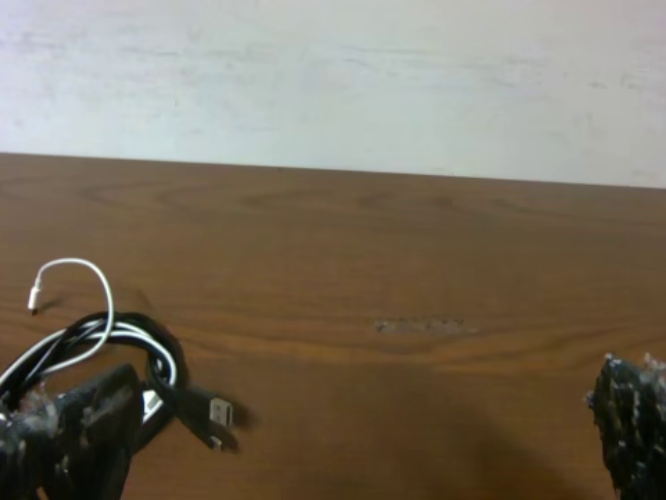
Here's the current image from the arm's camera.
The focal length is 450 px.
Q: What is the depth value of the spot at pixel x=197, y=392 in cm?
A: The spot at pixel x=197, y=392 is at a depth of 28 centimeters.
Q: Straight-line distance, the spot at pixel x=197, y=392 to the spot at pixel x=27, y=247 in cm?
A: The 3D distance between the spot at pixel x=197, y=392 and the spot at pixel x=27, y=247 comes to 28 centimeters.
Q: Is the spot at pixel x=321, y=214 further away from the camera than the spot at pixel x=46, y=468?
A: yes
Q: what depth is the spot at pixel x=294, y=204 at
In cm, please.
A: Along the camera's viewing axis, the spot at pixel x=294, y=204 is 52 centimeters out.
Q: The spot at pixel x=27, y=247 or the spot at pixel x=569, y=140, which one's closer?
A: Of the spot at pixel x=569, y=140 and the spot at pixel x=27, y=247, the lower depth value goes to the spot at pixel x=27, y=247.
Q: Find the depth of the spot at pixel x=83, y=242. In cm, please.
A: In this image, the depth of the spot at pixel x=83, y=242 is roughly 45 centimeters.
